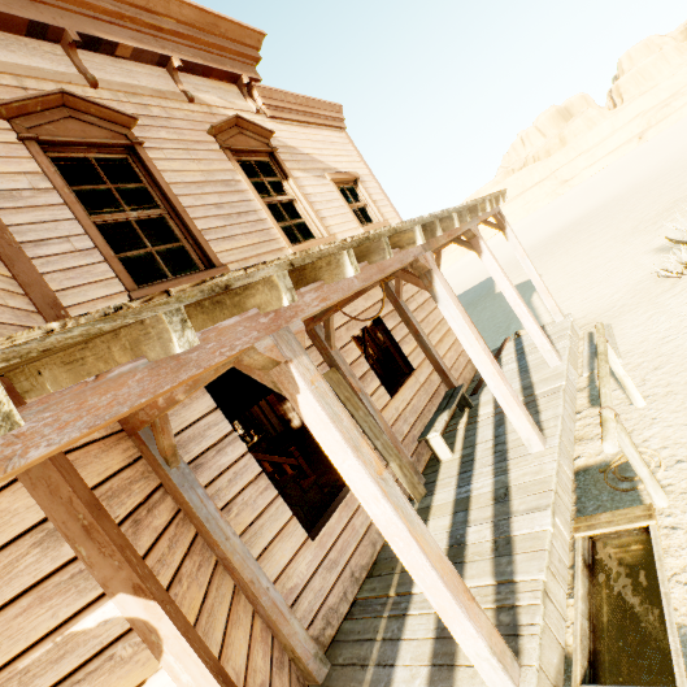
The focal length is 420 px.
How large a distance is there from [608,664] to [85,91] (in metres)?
6.95

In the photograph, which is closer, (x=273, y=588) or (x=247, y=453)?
(x=273, y=588)

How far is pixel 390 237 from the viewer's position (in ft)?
13.3

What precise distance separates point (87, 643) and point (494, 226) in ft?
28.4

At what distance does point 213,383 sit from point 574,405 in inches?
195

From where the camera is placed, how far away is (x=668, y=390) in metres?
4.86

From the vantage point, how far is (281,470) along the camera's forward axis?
1067 centimetres

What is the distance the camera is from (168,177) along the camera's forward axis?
5.13 meters

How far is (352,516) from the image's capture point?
480 cm

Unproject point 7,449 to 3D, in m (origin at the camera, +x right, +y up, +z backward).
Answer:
(-1.05, -0.33, -1.38)

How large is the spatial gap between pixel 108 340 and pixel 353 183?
783 centimetres

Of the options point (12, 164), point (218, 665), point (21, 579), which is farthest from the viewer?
point (12, 164)

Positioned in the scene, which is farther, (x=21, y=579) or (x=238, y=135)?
(x=238, y=135)

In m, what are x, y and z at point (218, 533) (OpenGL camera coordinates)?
(-1.02, -1.57, -3.53)

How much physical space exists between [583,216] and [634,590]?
30.8 m

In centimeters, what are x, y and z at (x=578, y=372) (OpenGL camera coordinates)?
(402, -48, -682)

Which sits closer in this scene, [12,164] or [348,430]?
[348,430]

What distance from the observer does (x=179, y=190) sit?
5171mm

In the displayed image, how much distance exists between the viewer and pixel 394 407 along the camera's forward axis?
6272 mm

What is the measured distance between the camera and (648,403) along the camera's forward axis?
16.0 ft

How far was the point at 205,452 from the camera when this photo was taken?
3942 mm

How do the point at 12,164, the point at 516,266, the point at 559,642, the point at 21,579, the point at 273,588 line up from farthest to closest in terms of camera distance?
1. the point at 516,266
2. the point at 12,164
3. the point at 273,588
4. the point at 559,642
5. the point at 21,579

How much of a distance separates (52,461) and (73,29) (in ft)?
16.3
